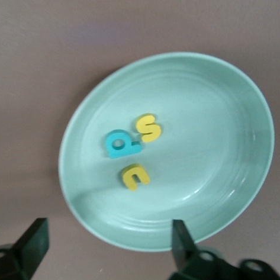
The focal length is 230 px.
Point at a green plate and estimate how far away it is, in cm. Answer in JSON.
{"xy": [232, 178], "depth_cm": 24.2}
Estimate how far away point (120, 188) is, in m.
0.234
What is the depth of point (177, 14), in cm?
18.5
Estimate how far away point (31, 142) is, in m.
0.210
